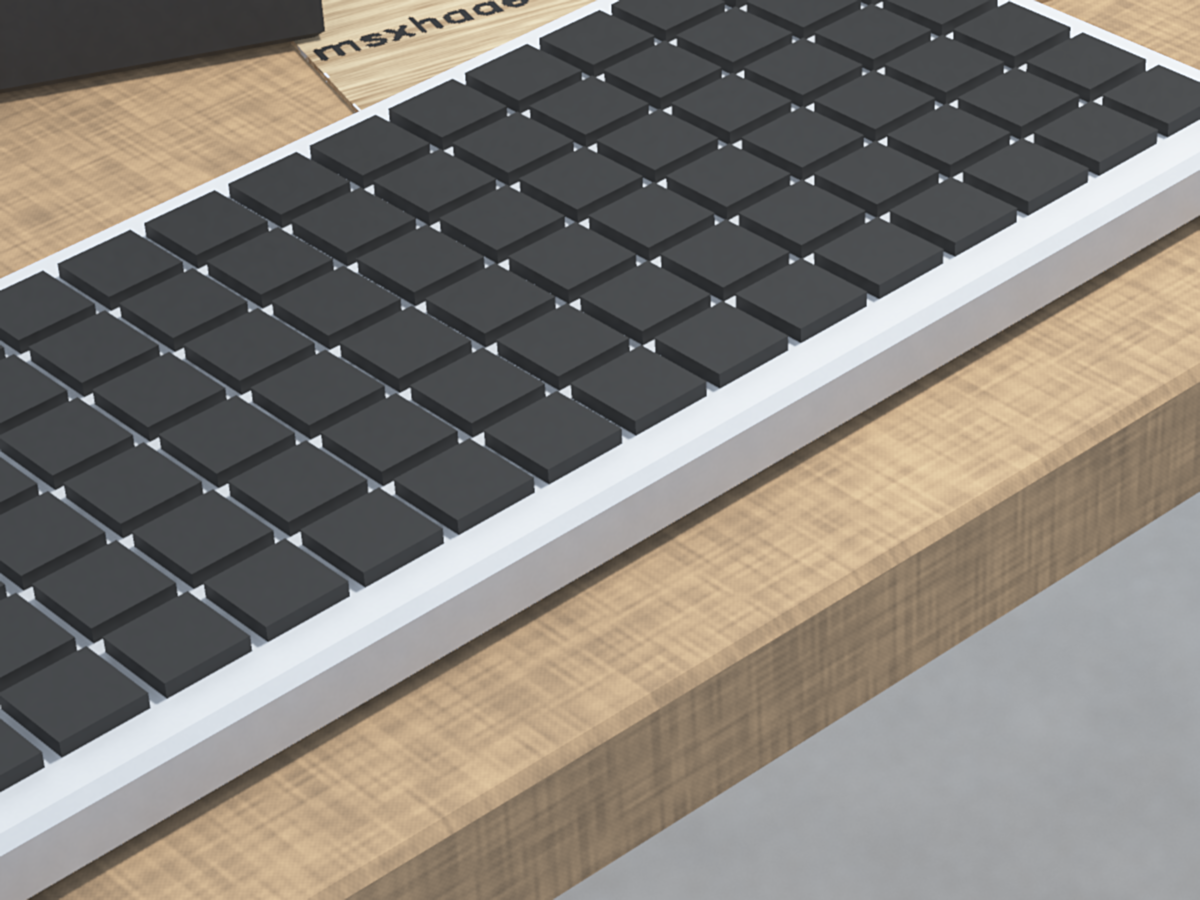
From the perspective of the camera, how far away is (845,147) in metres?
0.63

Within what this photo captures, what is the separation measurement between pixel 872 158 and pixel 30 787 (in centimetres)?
21.1

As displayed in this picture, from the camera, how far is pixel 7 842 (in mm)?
488

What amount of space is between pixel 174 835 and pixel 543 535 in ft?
0.25

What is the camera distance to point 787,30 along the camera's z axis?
66.6 centimetres

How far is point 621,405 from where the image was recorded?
1.846 ft

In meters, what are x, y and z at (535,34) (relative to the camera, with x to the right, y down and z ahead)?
(-0.013, -0.082, 0.676)

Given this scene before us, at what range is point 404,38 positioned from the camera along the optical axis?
707 millimetres

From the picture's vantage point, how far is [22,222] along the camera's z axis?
65.7 centimetres

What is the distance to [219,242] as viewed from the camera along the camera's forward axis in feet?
2.01

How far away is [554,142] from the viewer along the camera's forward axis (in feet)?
2.08

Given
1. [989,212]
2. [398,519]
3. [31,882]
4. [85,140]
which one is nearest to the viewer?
[31,882]

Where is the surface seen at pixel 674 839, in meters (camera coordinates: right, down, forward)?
(0.033, 0.171, 1.498)

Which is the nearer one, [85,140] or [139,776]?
[139,776]

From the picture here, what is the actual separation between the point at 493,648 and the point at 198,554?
0.05 metres

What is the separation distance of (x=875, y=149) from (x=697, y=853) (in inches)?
35.18

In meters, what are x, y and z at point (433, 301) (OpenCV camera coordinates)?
(-0.029, -0.026, 0.592)

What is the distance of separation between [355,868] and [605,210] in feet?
0.52

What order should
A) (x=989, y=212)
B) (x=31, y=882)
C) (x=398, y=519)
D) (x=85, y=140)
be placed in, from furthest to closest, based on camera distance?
(x=85, y=140) → (x=989, y=212) → (x=398, y=519) → (x=31, y=882)

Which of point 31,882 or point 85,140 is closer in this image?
point 31,882

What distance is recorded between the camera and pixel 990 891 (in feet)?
4.79

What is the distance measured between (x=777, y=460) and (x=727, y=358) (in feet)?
0.06

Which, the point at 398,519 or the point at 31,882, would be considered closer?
the point at 31,882
